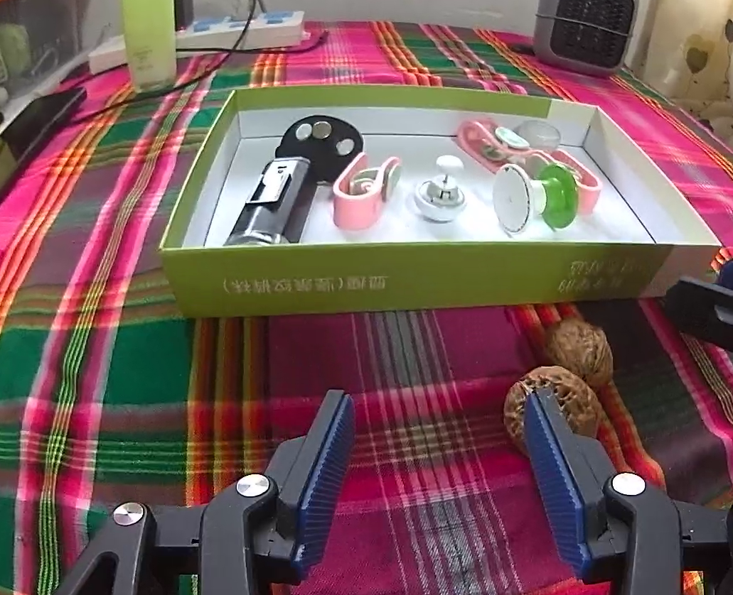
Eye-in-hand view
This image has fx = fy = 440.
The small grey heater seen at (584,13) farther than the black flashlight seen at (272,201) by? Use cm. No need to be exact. 19 cm, approximately.
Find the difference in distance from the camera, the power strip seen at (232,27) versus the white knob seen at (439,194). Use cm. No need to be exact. The gap is 19 cm.
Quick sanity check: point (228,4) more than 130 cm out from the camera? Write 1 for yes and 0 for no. 0
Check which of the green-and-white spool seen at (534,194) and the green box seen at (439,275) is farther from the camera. It's the green-and-white spool.
